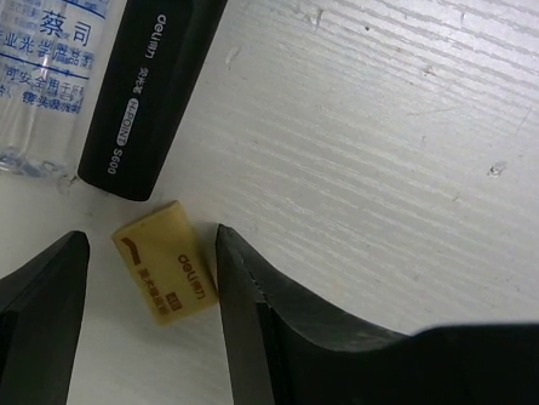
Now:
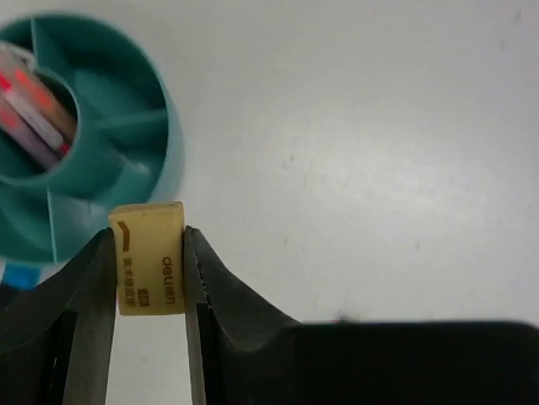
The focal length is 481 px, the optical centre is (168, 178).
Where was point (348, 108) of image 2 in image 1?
out of view
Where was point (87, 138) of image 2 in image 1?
out of view
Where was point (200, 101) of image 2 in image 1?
out of view
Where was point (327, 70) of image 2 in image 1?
out of view
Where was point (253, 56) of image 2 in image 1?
out of view
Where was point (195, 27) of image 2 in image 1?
out of view
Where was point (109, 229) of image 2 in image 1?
on the gripper
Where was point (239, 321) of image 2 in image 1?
on the gripper
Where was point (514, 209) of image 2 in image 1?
out of view
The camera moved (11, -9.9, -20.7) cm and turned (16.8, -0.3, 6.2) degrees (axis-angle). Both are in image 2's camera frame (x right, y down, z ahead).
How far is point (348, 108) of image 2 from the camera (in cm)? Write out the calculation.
In image 1: out of view, so can't triangulate
Estimated depth ≈ 33.5 cm
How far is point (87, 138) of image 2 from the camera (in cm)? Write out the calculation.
In image 1: out of view, so can't triangulate
Estimated depth ≈ 24.7 cm
